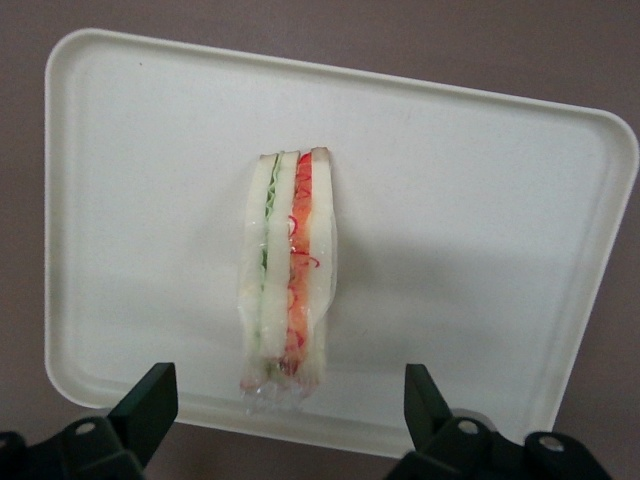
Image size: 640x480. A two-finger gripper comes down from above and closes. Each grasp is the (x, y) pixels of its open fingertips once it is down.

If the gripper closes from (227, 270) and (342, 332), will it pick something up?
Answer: Yes

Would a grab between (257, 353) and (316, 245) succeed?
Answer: No

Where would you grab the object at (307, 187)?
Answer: [[224, 268], [354, 269]]

